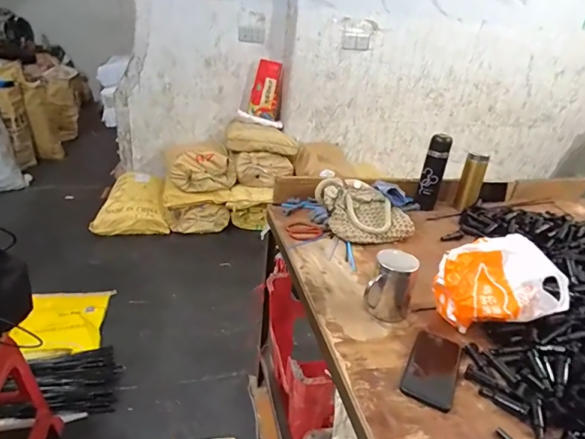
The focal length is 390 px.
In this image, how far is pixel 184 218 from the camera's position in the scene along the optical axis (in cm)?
231.5

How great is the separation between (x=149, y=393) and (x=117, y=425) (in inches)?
6.01

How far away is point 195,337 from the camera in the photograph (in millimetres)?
1619

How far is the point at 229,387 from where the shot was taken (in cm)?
144.8

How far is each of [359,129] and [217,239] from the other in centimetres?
116.3

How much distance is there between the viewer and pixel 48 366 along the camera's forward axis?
136.8cm

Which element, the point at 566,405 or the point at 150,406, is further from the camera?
the point at 150,406

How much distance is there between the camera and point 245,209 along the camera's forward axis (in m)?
2.34

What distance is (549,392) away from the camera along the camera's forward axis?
62.4 centimetres

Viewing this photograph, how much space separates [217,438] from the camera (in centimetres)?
124.8

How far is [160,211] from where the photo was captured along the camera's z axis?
228.5 cm

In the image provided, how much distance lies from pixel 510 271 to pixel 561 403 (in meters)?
0.21

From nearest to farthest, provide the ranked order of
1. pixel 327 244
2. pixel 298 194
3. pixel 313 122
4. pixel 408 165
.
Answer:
pixel 327 244
pixel 298 194
pixel 313 122
pixel 408 165

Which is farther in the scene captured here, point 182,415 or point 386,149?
point 386,149

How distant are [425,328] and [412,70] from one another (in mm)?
2175

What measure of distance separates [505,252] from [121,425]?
1236mm

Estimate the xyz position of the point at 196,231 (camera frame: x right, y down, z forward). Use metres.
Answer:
(-0.584, 0.071, 2.360)

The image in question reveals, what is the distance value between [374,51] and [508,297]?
2062mm

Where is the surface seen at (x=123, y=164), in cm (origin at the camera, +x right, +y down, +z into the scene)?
(-115.7, -37.5, 261.1)

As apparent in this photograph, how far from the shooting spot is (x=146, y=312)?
171.5cm

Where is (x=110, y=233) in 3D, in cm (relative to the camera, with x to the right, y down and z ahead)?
(-104.8, 8.1, 219.6)

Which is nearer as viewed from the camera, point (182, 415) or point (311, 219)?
point (311, 219)

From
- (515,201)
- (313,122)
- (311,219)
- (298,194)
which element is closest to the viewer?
(311,219)
